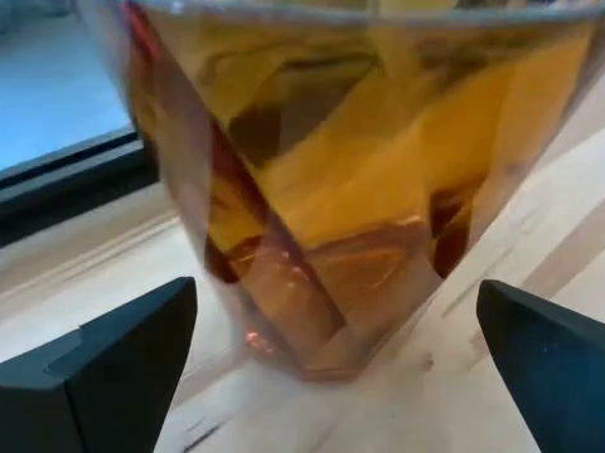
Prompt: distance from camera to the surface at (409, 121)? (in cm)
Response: 5.4 cm

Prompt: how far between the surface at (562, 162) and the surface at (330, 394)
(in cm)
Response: 17.3 cm

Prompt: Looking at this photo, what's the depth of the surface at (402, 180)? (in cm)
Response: 6.3 cm

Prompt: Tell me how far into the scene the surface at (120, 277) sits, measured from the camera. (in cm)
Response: 15.9 cm

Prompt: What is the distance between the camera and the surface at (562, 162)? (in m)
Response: 0.209 m

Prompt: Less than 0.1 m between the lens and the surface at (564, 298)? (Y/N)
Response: N

